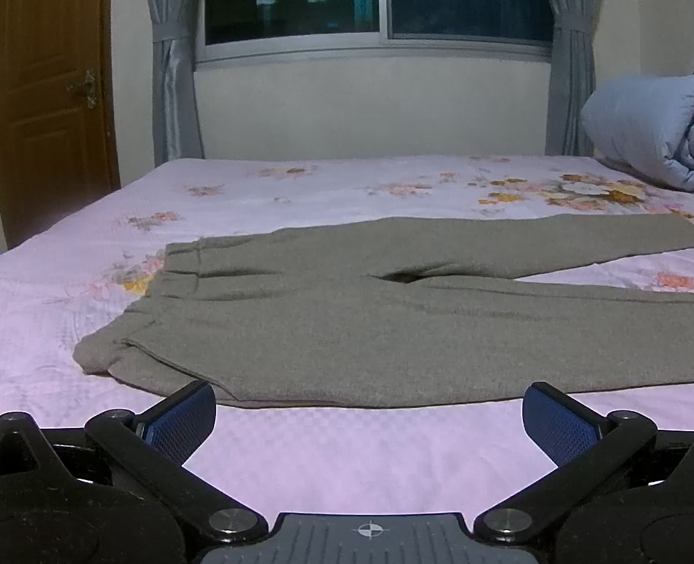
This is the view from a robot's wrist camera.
Question: Estimate how far from the lens the spot at 391,123 is. [inches]
Answer: 72.6 inches

Question: how far the spot at 176,261 from the spot at 509,358
[inches]
Answer: 16.3 inches

Question: Would the spot at 281,325 be farther from the viewpoint than the spot at 509,358? Write 1 for yes and 0 for no.
Answer: 1

